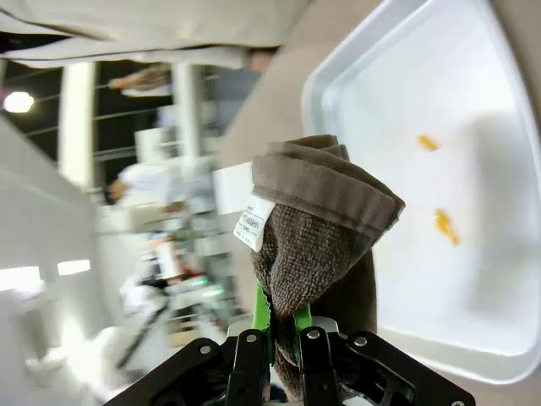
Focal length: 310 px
Query: distance from camera to the surface at (44, 86)? Measure in cm.
Result: 392.3 cm.
Query: Need the camera-distance difference: the surface at (527, 121) minus the white label at pixel (252, 223). Measure in cm.
Result: 3.2 cm.
Query: Camera distance of the surface at (106, 94)? Measure in cm.
Result: 477.3 cm.
Query: The surface at (33, 331) vs the surface at (532, 256): is the first one nearer the camera? Return a boolean.
Result: False
Query: How far does the surface at (488, 122) lie from the point of view of this shot? Measure in cm.
Result: 19.5 cm.
Query: What distance is the surface at (266, 268) from the camera at? Measure in cm.
Result: 11.9 cm.
Query: If I drew a straight line from the surface at (527, 121) to the white label at pixel (252, 223), how long would it be? Measure in cm.
Result: 20.2 cm.
